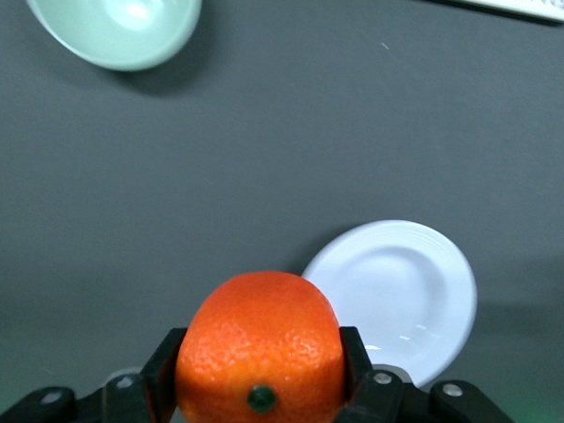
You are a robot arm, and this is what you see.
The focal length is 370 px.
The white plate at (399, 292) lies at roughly 44.5 cm from the camera.
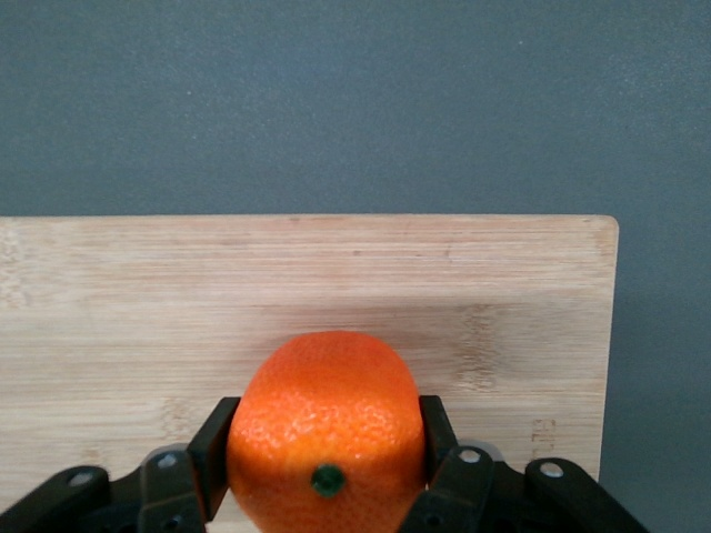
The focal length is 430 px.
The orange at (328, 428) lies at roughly 11.7 cm from the camera.
